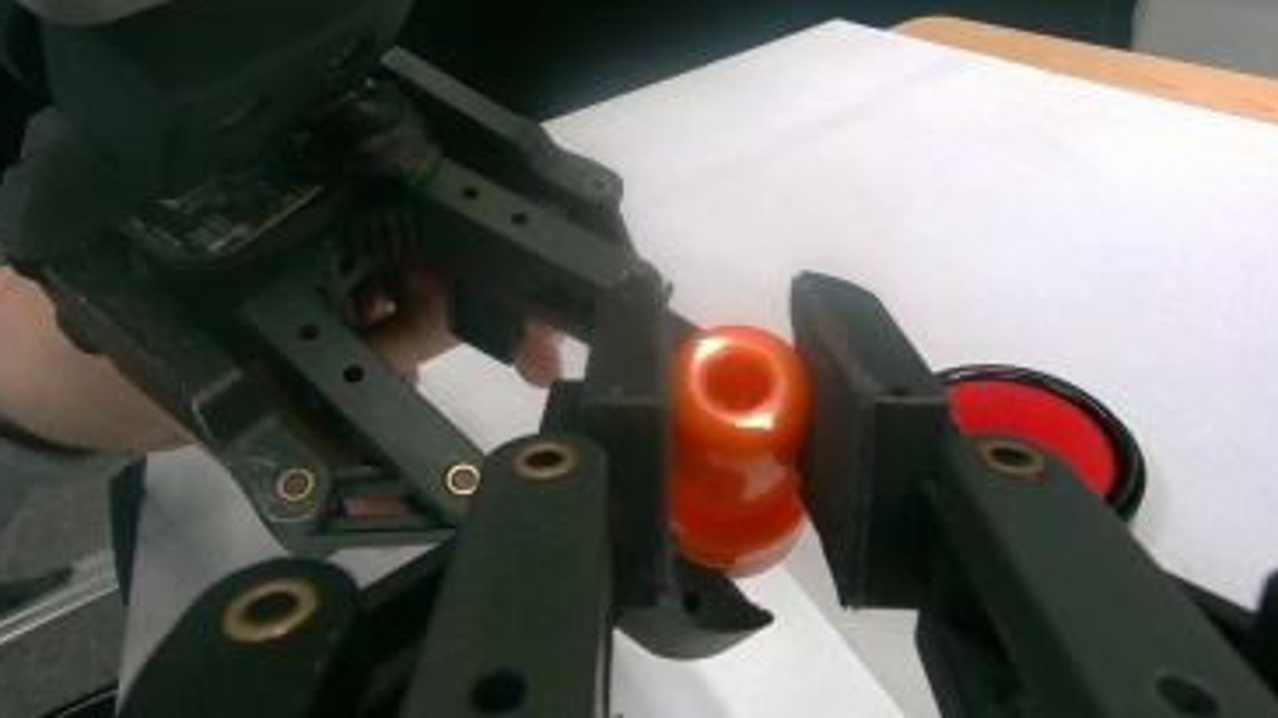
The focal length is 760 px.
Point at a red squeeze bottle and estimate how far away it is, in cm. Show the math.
Position in the image: (740, 418)
Edges: (731, 576), (747, 327)
Size in the image = √((747 − 731)² + (576 − 327)²) = 250 px
Physical size ≈ 3.1 cm
Distance from the camera = focal length × physical size ÷ size in the image = 760 × 3.1 ÷ 250 = 9.4 cm
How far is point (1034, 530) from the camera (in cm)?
6.0
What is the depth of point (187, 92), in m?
0.087
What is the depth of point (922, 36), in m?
0.569
